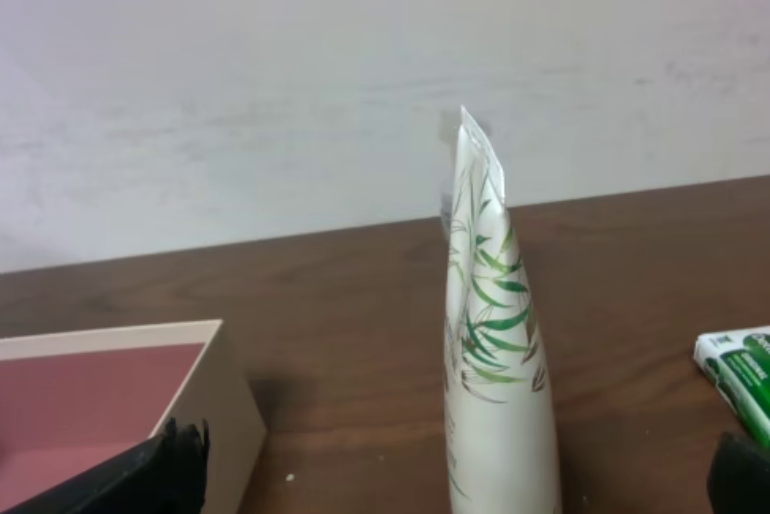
**Question:** Determine the axial distance between the fingertips and the leaf-print tube seen at <500, 419>.
**Answer:** About 6.9 cm.

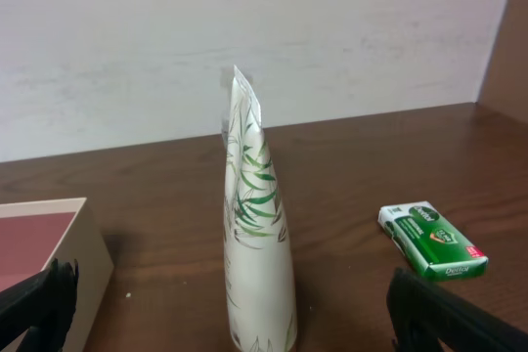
**Question:** Determine the axial distance between the fingertips and the leaf-print tube seen at <258, 259>.
**Answer:** About 6.9 cm.

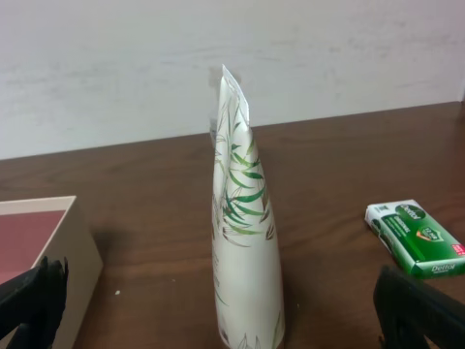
**Question:** Determine the axial distance between the fingertips and the leaf-print tube seen at <246, 256>.
**Answer:** About 6.9 cm.

